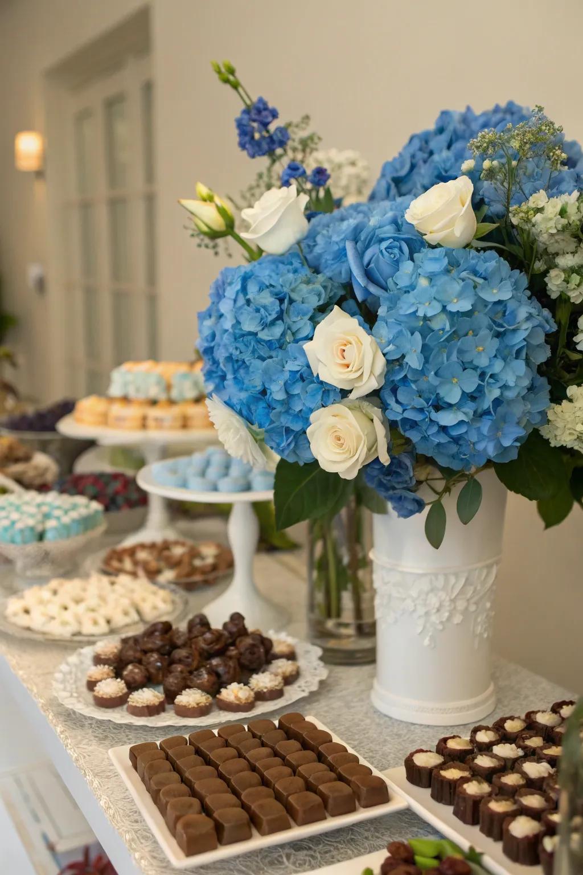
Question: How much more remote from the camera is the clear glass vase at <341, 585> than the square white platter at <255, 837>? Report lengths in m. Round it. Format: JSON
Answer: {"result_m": 0.4}

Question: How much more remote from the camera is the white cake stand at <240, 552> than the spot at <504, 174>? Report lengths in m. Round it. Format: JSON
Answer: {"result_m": 0.5}

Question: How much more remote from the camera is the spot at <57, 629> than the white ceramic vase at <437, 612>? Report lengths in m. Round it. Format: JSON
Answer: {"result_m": 0.2}

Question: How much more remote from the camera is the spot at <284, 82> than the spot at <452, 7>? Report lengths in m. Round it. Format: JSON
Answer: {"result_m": 0.5}

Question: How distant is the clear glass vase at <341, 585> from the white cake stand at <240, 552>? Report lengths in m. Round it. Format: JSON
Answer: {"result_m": 0.2}

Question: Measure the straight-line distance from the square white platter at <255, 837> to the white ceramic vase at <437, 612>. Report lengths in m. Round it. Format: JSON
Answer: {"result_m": 0.3}

